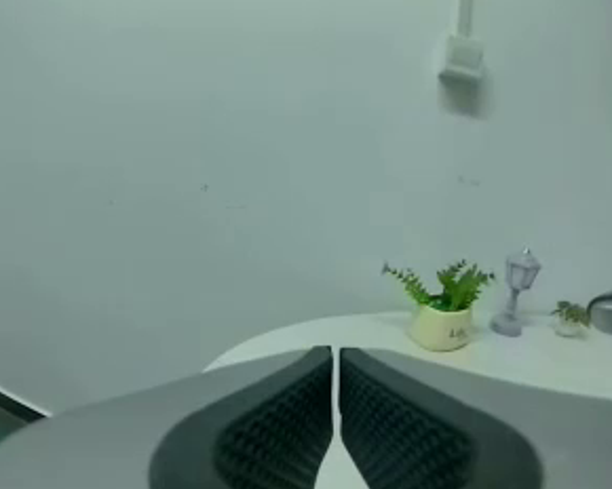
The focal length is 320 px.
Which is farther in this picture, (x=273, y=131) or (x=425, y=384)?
(x=273, y=131)

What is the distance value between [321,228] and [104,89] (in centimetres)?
63.3

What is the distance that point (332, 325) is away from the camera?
64.2cm

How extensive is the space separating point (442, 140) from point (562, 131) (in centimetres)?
33.1

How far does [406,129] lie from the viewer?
645mm

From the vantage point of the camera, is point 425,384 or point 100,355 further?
point 100,355

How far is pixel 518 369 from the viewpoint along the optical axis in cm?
51.5

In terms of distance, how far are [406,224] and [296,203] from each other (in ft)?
0.819

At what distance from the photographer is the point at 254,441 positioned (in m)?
0.075

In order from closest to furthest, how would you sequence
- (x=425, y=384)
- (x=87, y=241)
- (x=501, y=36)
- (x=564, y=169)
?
(x=425, y=384), (x=501, y=36), (x=564, y=169), (x=87, y=241)

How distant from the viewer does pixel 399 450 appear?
0.081 m

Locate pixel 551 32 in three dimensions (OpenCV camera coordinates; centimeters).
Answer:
(60.6, -50.8, 54.2)

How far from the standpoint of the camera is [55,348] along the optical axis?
849 mm

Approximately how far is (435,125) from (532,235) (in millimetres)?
368

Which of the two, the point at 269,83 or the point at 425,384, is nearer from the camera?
the point at 425,384

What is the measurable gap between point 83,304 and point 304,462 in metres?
0.936

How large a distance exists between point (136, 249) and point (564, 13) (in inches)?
48.98

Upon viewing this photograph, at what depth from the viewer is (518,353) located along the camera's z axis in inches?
22.40

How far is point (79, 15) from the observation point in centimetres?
61.3

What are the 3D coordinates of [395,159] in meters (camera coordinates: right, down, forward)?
(0.196, -0.185, 0.660)

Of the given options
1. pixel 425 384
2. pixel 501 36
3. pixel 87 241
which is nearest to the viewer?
pixel 425 384

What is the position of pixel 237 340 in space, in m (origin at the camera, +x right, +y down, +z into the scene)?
(-0.166, 0.234, 0.771)

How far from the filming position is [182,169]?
700 millimetres
